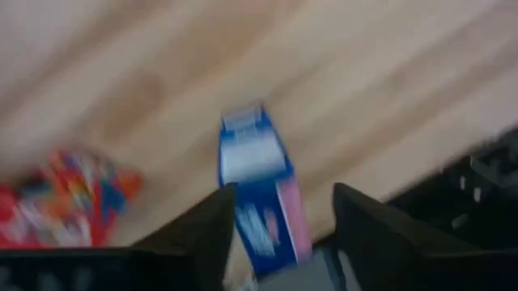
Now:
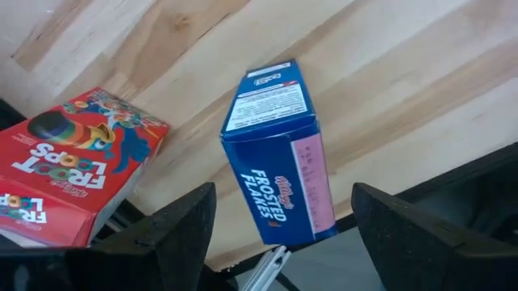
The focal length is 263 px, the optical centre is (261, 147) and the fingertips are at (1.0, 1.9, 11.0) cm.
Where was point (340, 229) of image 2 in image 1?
[313, 253]
